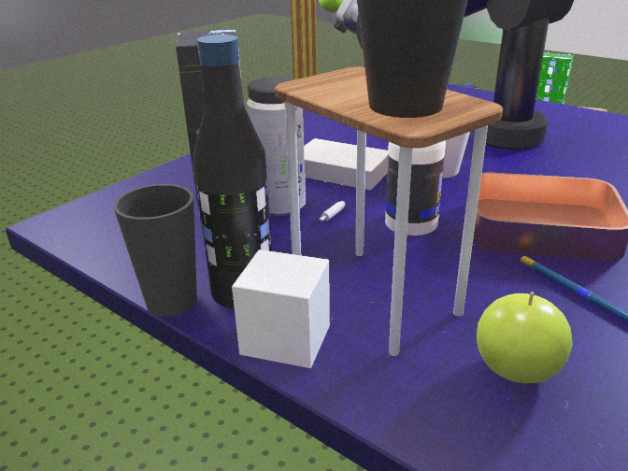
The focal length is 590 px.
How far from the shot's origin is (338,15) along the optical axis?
108.3 cm

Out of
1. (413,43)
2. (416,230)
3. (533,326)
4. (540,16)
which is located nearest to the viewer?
(413,43)

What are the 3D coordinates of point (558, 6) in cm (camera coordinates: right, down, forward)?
(31.9, -30.0, 76.6)

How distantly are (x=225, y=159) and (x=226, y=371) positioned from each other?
0.17m

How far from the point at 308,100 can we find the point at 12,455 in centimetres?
134.4

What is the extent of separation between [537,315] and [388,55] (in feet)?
0.69

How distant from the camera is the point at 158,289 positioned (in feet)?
1.66

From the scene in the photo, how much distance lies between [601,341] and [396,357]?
0.561ft

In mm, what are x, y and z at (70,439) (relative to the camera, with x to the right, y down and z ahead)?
(-593, 497, 1434)

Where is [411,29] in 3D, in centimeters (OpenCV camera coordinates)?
(6.1, -12.8, 36.6)

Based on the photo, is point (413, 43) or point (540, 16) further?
point (540, 16)

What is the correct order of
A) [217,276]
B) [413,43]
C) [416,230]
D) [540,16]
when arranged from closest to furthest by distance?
1. [413,43]
2. [217,276]
3. [416,230]
4. [540,16]

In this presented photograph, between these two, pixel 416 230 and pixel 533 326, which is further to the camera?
pixel 416 230

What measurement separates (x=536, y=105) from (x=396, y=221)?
717 mm

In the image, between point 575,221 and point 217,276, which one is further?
point 575,221

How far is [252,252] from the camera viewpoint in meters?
0.51

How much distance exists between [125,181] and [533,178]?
0.51 meters

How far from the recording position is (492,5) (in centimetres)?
79.2

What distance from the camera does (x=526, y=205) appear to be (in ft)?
2.26

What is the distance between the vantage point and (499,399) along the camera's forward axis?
0.43 meters

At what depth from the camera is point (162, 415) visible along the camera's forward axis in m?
1.49

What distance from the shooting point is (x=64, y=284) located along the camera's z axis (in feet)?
6.61

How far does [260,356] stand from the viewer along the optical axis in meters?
0.47
